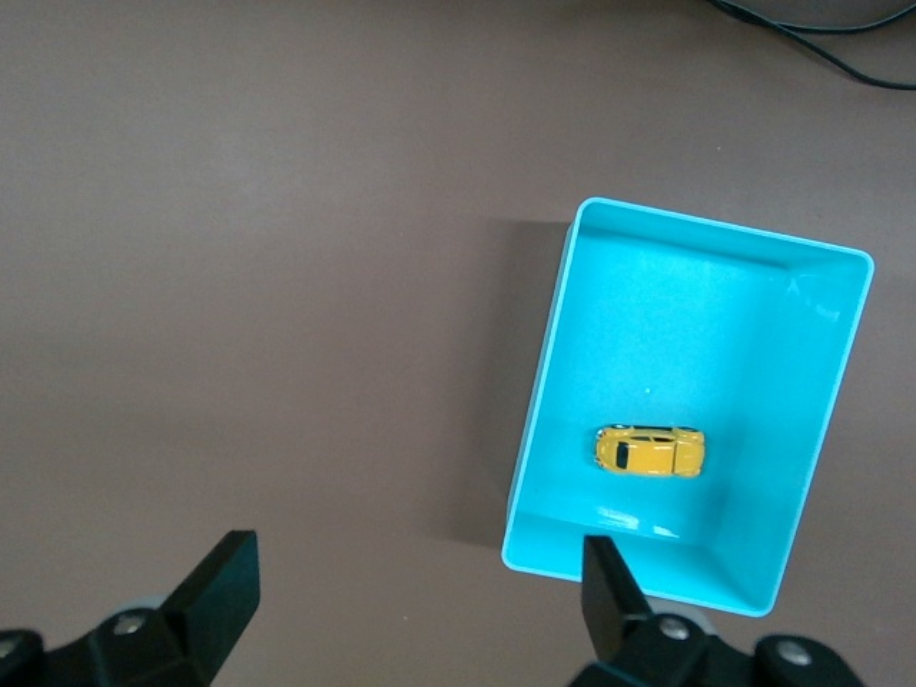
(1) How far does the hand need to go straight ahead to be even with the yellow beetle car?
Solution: 35.3 cm more.
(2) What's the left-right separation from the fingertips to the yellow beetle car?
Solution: 17.2 cm to the right, roughly.
